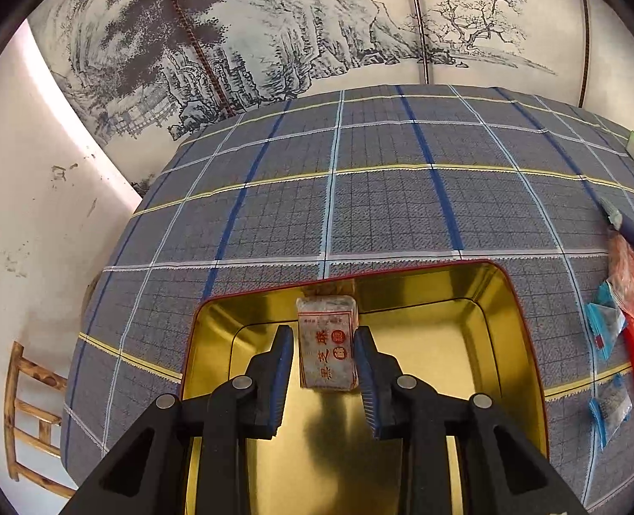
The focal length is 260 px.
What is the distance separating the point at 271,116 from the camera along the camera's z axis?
16.56 inches

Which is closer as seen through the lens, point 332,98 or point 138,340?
point 138,340

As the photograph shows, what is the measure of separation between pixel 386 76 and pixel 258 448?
68.1 cm

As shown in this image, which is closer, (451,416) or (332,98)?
(451,416)

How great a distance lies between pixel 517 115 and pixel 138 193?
110.8 centimetres

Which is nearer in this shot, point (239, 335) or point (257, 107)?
point (239, 335)

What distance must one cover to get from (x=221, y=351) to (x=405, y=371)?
0.117m

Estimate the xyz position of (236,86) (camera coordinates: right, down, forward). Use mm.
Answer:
(-197, -421, 510)

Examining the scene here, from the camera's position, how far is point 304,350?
127 mm

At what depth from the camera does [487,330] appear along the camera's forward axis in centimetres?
13.2

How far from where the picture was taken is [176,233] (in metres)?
0.282

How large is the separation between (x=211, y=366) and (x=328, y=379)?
0.074m

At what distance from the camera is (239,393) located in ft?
0.225

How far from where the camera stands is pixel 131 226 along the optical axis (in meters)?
0.339

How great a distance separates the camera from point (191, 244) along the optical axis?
260 mm

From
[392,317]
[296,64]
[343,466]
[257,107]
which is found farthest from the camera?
[257,107]

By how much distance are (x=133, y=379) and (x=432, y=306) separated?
265mm

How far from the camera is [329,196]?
0.793 feet

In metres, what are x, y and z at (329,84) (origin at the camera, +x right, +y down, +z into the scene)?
(0.028, -0.412, 0.513)

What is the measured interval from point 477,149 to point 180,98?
0.673 m

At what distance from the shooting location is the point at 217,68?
46.1 centimetres

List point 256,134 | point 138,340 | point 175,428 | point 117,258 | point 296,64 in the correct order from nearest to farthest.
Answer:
point 175,428
point 138,340
point 117,258
point 256,134
point 296,64

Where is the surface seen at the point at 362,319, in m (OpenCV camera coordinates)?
(0.030, 0.040, 0.164)
